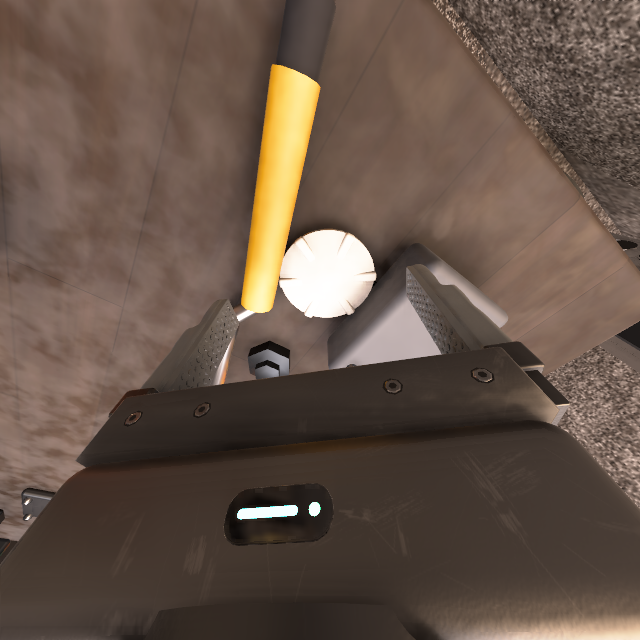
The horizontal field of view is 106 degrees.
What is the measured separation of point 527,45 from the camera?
1.931ft

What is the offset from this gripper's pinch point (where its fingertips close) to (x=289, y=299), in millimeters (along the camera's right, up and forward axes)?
(-25, 4, 62)

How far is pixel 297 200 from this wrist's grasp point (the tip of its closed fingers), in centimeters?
8.1

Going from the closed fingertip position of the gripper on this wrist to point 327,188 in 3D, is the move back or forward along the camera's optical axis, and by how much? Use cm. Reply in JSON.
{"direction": "forward", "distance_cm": 2.3}

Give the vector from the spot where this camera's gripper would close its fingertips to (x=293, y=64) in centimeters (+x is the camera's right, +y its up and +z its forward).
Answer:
(-1.1, 11.5, -3.1)

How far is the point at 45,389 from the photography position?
0.299m

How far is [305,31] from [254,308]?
16.3cm

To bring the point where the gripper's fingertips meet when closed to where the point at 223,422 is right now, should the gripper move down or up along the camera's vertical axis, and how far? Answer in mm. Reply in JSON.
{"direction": "down", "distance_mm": 40}

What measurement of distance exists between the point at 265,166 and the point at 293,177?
0.70 inches

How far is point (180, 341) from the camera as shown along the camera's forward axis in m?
0.119

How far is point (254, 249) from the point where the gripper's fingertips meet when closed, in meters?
0.063

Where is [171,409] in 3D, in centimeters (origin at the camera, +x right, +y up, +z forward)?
(-4.1, -2.5, 6.7)

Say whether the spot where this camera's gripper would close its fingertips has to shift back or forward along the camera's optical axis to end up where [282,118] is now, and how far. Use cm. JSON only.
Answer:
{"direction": "back", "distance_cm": 2.0}

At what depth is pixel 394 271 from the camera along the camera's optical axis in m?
0.195

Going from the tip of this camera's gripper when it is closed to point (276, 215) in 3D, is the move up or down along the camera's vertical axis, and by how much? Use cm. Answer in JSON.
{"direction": "up", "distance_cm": 5.5}

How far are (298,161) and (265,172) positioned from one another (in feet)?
0.070

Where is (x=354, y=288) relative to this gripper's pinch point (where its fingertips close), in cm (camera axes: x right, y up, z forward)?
(3.2, 1.2, 5.3)

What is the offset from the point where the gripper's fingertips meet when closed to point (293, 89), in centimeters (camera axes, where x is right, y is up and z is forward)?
(-1.2, 10.6, -2.7)

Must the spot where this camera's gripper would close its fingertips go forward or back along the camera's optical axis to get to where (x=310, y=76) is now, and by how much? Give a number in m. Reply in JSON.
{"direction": "back", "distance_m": 0.026}

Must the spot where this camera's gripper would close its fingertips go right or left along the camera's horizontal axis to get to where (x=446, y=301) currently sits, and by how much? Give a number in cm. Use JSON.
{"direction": "right", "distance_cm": 5.7}
